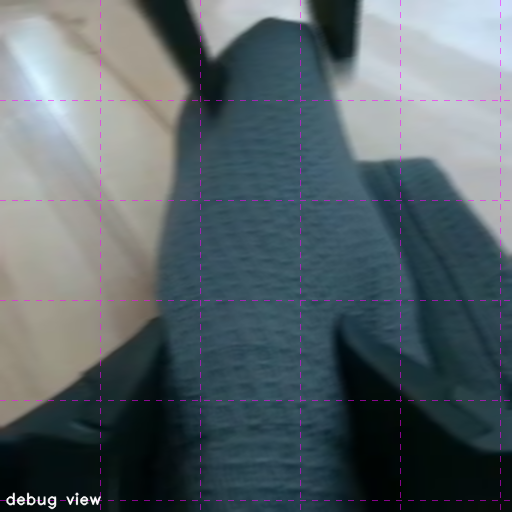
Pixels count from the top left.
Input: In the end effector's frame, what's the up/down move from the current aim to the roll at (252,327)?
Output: 1.1 cm up
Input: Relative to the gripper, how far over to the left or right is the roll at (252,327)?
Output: 0.3 cm left
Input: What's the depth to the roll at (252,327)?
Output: approx. 9.0 cm
